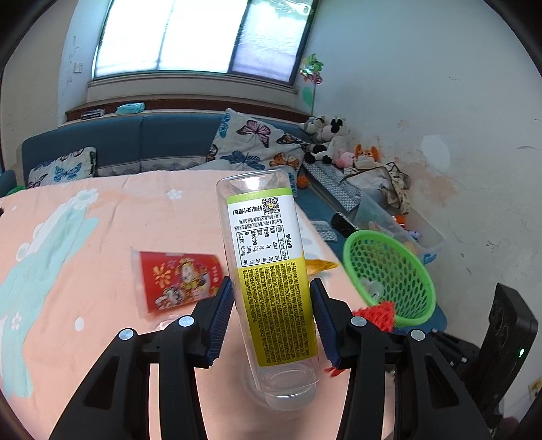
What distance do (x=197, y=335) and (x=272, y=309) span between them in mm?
43

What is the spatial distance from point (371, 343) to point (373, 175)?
1.159 meters

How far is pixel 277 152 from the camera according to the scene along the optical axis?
121.8cm

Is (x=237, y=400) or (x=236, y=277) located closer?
(x=236, y=277)

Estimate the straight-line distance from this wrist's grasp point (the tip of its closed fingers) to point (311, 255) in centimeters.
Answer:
27.7

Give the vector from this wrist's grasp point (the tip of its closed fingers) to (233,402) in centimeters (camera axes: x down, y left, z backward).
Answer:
(15.6, 4.0, -4.0)

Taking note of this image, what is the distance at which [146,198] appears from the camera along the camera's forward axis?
408 mm

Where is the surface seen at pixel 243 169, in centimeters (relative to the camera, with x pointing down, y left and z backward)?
(-34.5, 15.3, -113.9)

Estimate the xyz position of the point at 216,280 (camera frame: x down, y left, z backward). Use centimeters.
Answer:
(6.3, 6.7, -24.9)

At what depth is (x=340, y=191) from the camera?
112.2 cm

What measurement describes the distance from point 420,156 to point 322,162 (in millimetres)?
637

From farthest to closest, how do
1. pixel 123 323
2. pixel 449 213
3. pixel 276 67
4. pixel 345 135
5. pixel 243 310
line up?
pixel 276 67
pixel 345 135
pixel 449 213
pixel 123 323
pixel 243 310

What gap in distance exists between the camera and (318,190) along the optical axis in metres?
1.299

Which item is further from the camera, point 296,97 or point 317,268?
point 296,97

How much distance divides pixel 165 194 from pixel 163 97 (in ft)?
4.061

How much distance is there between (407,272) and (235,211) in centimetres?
54.7

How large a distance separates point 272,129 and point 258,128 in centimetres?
9.4

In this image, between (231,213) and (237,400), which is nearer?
(231,213)

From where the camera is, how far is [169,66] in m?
1.263

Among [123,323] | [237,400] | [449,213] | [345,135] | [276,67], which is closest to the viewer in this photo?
[237,400]

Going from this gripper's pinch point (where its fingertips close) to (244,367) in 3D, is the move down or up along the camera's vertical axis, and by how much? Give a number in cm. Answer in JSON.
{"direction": "down", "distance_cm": 12.9}

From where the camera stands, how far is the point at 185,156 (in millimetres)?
1127

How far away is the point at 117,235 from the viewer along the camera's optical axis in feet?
1.006

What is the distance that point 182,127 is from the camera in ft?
3.400

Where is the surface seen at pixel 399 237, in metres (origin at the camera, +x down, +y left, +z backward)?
(0.027, -0.527, -0.730)

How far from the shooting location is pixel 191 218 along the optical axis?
1.303ft

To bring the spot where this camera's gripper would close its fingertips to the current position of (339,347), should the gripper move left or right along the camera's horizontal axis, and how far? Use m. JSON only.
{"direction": "right", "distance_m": 0.026}
